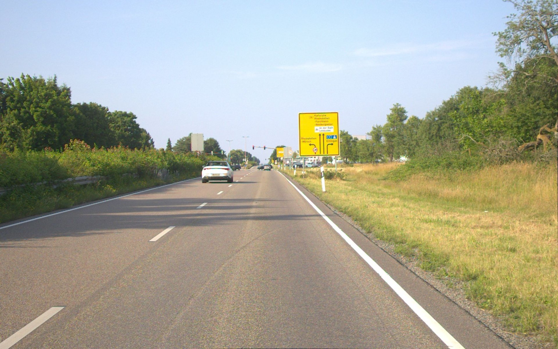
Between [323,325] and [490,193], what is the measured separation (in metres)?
24.0

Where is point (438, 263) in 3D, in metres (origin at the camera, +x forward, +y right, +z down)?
(13.88, 2.25, 1.28)

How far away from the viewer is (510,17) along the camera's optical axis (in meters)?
60.0

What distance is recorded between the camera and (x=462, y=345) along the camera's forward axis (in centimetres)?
820

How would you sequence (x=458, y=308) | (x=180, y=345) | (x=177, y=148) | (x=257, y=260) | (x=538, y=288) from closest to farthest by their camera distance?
(x=180, y=345), (x=458, y=308), (x=538, y=288), (x=257, y=260), (x=177, y=148)

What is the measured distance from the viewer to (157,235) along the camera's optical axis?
19.1m

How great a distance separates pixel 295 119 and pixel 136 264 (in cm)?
6021

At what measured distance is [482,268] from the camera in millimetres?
13273

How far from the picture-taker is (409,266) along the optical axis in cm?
1406

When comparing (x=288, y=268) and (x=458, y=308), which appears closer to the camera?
(x=458, y=308)

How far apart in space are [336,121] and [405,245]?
56.8m

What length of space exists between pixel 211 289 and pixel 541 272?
4536 mm

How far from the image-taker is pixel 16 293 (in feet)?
35.8

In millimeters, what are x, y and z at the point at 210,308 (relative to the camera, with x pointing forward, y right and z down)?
(10173, -681, 1390)

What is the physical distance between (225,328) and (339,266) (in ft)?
17.3

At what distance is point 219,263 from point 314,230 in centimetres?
671

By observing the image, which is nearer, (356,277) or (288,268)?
(356,277)

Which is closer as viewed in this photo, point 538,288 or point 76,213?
point 538,288

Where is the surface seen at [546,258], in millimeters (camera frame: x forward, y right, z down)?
(14873, 4024, 1299)

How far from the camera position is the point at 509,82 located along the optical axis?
6210cm

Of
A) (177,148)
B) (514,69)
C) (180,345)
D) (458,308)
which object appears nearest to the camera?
(180,345)

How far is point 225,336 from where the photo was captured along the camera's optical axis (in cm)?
855

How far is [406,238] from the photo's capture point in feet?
61.6
